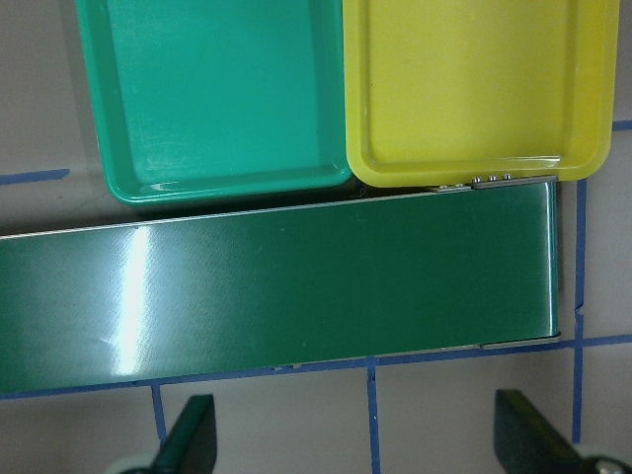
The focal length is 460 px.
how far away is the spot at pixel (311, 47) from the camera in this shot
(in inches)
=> 18.1 in
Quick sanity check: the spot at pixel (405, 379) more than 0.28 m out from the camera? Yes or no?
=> Yes
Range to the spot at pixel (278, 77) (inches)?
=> 18.2 in
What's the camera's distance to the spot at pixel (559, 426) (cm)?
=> 53.7 cm
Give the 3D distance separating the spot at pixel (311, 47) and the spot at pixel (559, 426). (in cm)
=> 50.9 cm
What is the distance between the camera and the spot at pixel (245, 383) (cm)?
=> 51.8 cm
